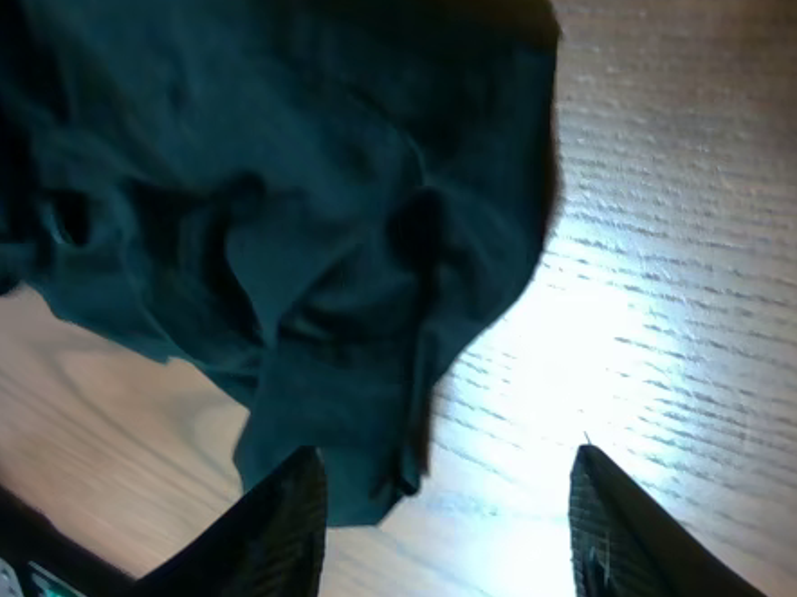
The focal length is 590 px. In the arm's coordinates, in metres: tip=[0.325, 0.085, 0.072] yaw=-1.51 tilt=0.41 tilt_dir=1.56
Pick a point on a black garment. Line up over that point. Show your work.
Black garment: at (220, 143)
Going straight down, the gripper lands at: (570, 291)
Offset right in the picture: about -0.100 m
Offset up in the picture: about 0.039 m
Picture right, in the arm's axes = (cos(yaw), sin(yaw)) = (cos(-1.51), sin(-1.51)) = (0.061, -0.998)
Picture up, in the arm's axes = (-sin(yaw), cos(yaw)) = (0.998, 0.061)
Move = offset right * picture right + offset up * picture up = -0.100 * (0.061, -0.998) + 0.039 * (0.998, 0.061) = (0.033, 0.102) m
New position = tip + move = (0.325, 0.085) + (0.033, 0.102) = (0.358, 0.187) m
Distance to move = sqrt(0.033^2 + 0.102^2) = 0.107 m
Lined up before the move (within 0.02 m)? 0.107 >= 0.02, so no
